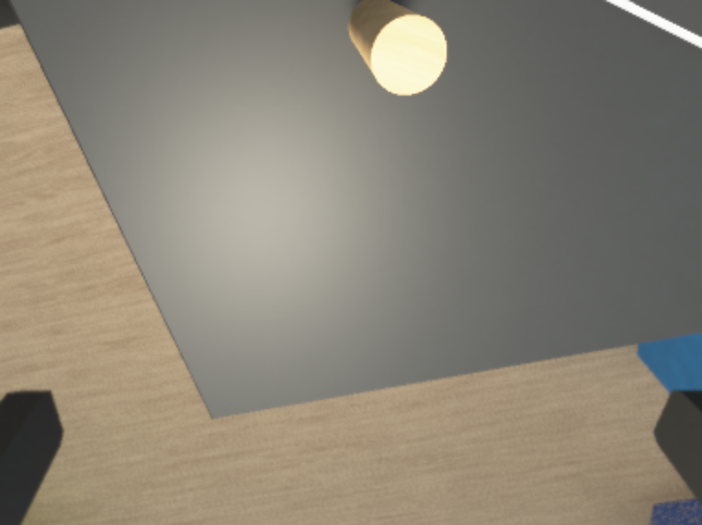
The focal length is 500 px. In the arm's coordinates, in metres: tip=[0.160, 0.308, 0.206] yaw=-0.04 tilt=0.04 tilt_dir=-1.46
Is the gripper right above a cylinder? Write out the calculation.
Cylinder: at (397, 44)
Going straight down, the gripper lands at: (322, 132)
Offset right in the picture: about 0.016 m
Offset up in the picture: about 0.047 m
Picture right, in the arm's axes = (cos(yaw), sin(yaw)) = (cos(-0.04), sin(-0.04)) = (0.999, -0.040)
Picture up, in the arm's axes = (-sin(yaw), cos(yaw)) = (0.040, 0.999)
Move = offset right * picture right + offset up * picture up = 0.016 * (0.999, -0.040) + 0.047 * (0.040, 0.999) = (0.018, 0.046) m
New position = tip + move = (0.160, 0.308) + (0.018, 0.046) = (0.178, 0.354) m
Length of the move = sqrt(0.018^2 + 0.046^2) = 0.049 m
Lined up (within 0.02 m)? 0.049 >= 0.02, so no
